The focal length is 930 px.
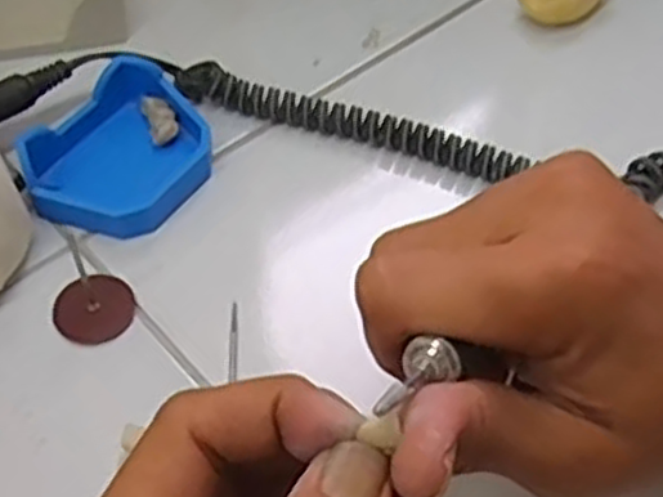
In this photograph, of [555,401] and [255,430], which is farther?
[555,401]

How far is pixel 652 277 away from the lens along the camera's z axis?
24.2cm

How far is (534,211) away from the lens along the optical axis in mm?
255

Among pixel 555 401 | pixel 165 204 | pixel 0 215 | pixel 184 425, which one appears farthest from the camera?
pixel 165 204

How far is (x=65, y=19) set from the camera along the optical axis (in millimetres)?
436

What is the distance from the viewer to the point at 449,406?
0.731 ft

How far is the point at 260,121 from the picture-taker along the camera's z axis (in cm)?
41.6

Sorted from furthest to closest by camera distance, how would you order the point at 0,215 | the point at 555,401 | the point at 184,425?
the point at 0,215, the point at 555,401, the point at 184,425

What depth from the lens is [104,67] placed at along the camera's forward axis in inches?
15.90

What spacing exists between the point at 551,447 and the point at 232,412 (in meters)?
0.082

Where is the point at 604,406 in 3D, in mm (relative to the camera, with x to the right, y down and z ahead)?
(69, 40, 241)

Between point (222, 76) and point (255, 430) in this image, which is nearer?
point (255, 430)

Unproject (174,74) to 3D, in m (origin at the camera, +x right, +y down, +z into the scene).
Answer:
(-0.072, -0.080, 0.419)

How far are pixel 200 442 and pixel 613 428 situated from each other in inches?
4.16

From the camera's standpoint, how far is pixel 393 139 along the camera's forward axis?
0.402m

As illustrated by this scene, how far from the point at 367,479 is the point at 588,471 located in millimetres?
65

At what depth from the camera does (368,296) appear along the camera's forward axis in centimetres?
24.2

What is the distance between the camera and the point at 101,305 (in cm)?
35.0

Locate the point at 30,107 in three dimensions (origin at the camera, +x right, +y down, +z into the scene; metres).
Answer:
(-0.129, -0.061, 0.390)

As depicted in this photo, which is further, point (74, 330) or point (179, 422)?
point (74, 330)

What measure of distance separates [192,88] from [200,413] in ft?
0.745

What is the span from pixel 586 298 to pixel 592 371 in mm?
20

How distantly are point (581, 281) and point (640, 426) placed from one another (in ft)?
0.142
